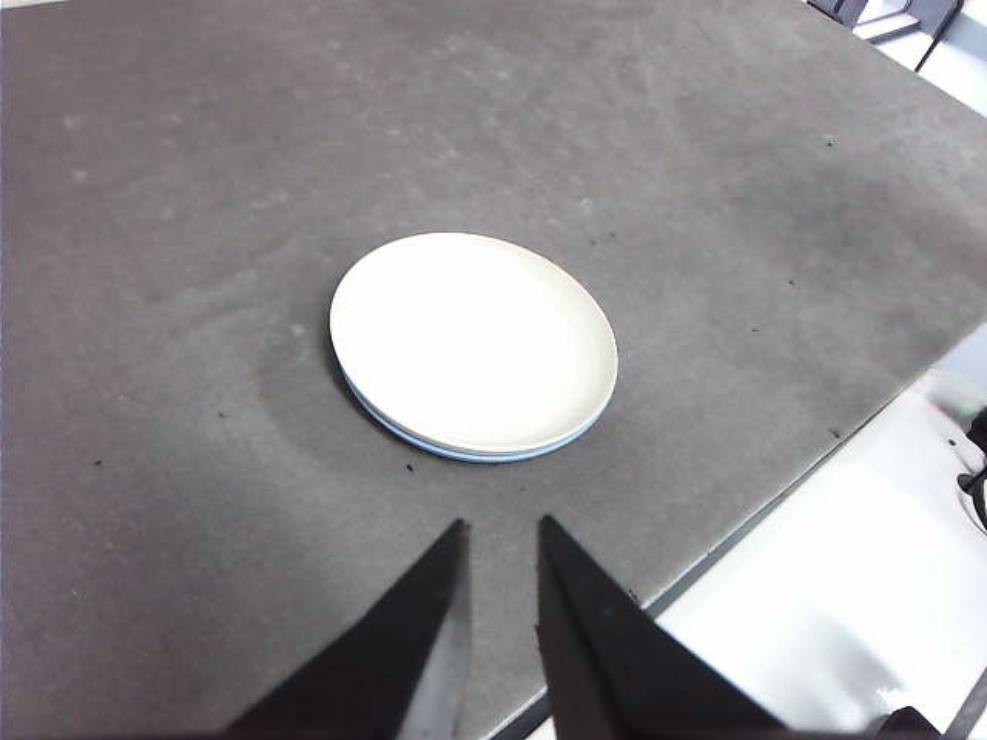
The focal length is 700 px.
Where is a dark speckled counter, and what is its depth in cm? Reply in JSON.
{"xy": [185, 232], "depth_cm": 53.6}
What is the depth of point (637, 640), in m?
0.081
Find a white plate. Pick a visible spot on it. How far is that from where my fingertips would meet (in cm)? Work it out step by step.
Where the fingertips would meet: pixel (510, 538), depth ≈ 12.3 cm
White plate: pixel (471, 343), depth ≈ 50.8 cm
Ahead = object depth - fingertip depth = 50.8 - 12.3 = 38.5 cm
Right of the fingertips ≈ -2.6 cm
Down from the fingertips ≈ -5.0 cm
Distance = sqrt(ahead^2 + right^2 + down^2) = sqrt(38.5^2 + (-2.6)^2 + (-5.0)^2) = 38.9 cm
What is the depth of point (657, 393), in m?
0.523
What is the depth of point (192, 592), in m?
0.378
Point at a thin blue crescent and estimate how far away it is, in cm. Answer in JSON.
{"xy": [406, 437], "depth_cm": 45.4}
